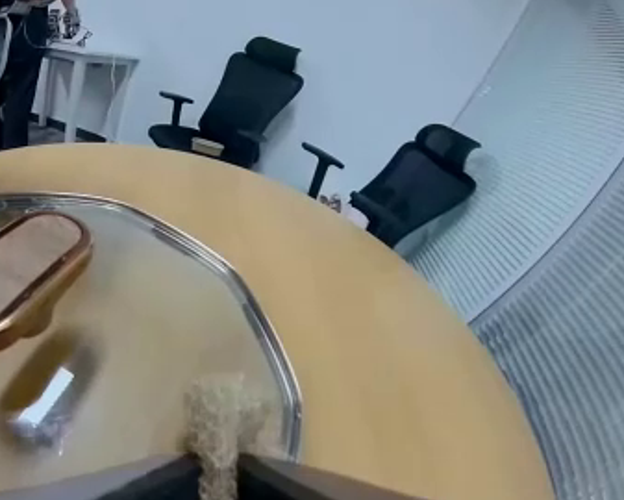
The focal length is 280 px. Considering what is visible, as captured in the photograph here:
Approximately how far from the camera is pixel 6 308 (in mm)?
48

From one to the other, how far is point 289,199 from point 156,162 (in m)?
0.231

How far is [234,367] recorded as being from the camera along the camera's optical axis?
6.35 inches

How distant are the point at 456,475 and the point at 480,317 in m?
0.717

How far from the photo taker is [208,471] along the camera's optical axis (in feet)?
0.244

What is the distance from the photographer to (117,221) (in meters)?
0.204

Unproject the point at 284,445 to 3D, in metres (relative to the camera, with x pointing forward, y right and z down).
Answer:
(0.137, -0.010, 0.111)

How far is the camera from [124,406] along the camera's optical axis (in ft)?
0.335

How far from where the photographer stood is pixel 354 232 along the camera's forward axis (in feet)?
1.833

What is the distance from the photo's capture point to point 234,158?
5.082ft

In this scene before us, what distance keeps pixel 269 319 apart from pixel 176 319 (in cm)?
8.0

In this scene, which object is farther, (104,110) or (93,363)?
(104,110)

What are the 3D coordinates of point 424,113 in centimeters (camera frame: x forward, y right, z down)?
(166.5, 67.6, -79.4)

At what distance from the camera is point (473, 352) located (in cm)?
49.2

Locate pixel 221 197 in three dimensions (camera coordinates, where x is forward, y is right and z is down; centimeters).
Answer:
(35.7, -11.4, -7.2)

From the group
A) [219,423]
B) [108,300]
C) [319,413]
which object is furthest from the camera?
[319,413]

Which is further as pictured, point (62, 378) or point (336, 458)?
point (336, 458)

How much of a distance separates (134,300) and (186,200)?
0.173 m

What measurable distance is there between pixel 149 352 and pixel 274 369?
0.087 m

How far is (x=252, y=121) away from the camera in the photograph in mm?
1642

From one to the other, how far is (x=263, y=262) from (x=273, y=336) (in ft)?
0.348

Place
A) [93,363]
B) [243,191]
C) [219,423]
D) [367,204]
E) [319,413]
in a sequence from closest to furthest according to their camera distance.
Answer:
[219,423], [93,363], [319,413], [243,191], [367,204]

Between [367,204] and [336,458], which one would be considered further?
[367,204]
